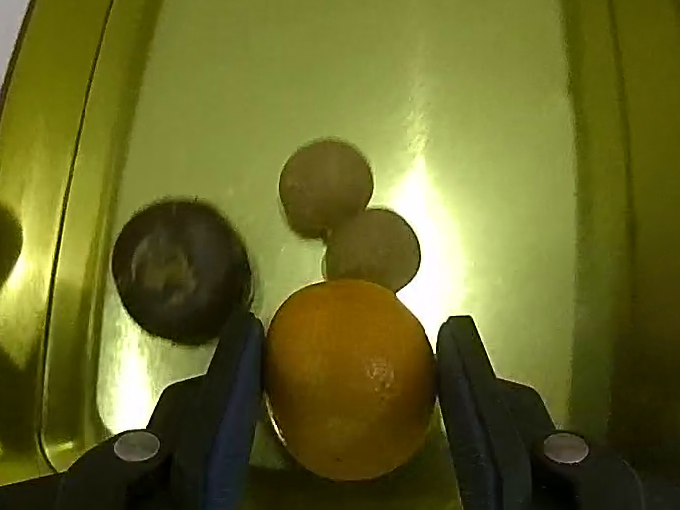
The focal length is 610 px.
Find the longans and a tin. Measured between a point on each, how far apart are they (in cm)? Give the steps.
Longans: at (326, 186), depth ≈ 15.7 cm
Tin: at (68, 55), depth ≈ 16.2 cm
Gap across the image ≈ 8.4 cm
Depth gap = 16.2 − 15.7 = 0.5 cm
Distance = √(gap across the image² + depth gap²) = √(8.4² + 0.5²) = 8.4 cm
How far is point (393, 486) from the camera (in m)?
0.149
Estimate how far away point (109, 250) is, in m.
0.169
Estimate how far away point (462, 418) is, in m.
0.089
